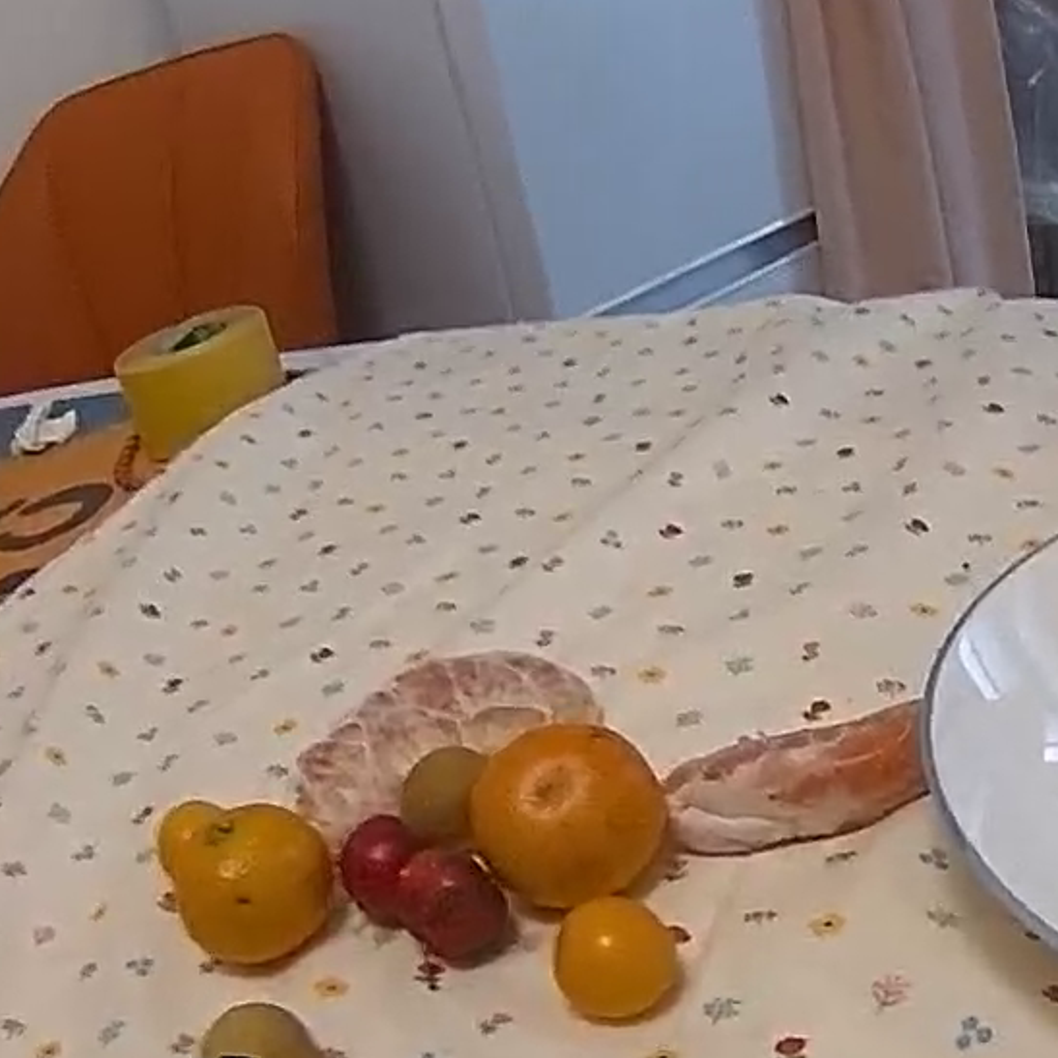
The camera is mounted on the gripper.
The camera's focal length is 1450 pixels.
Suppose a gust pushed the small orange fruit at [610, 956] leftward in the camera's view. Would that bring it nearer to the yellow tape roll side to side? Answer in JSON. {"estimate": "yes"}
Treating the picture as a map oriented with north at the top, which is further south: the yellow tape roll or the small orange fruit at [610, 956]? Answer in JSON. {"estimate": "the small orange fruit"}
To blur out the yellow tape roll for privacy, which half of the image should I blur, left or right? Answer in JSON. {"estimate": "left"}
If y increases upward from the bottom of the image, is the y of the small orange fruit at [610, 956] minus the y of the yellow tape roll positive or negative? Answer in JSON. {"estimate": "negative"}
